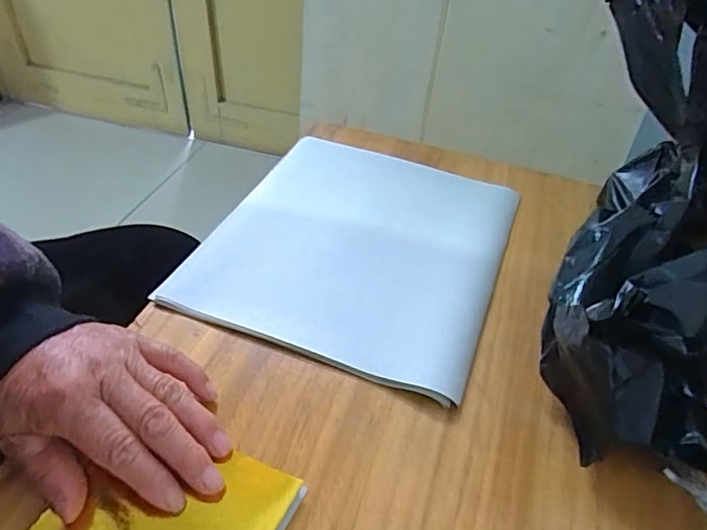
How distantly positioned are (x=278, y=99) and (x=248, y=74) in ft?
0.292

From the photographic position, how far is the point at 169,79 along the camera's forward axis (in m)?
1.304

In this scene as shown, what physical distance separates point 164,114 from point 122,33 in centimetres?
20.2

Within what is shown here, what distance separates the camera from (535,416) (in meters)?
0.327

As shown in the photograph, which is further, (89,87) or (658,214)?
(89,87)

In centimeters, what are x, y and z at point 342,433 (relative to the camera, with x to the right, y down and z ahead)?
(-0.6, 9.8, 31.2)

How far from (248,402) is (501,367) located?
16.4 centimetres

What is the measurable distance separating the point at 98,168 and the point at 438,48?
92.9cm

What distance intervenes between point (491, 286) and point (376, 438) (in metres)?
0.165

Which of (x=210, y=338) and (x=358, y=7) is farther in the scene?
(x=358, y=7)

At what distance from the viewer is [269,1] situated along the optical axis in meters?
1.074

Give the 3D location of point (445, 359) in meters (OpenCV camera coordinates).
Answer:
(0.061, 0.062, 0.355)

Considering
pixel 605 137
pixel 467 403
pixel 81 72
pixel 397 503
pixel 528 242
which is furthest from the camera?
pixel 81 72

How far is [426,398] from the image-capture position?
329mm

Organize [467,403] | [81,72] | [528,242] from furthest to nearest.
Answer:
[81,72]
[528,242]
[467,403]

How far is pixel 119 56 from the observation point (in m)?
1.308

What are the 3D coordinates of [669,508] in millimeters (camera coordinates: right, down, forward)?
(171, 132, 293)

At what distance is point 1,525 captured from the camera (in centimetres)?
26.1

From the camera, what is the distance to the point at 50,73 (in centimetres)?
138.1

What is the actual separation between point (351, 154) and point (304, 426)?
29.9 centimetres

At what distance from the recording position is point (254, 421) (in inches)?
12.33

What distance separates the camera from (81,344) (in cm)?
28.4

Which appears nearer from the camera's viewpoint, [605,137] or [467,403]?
[467,403]
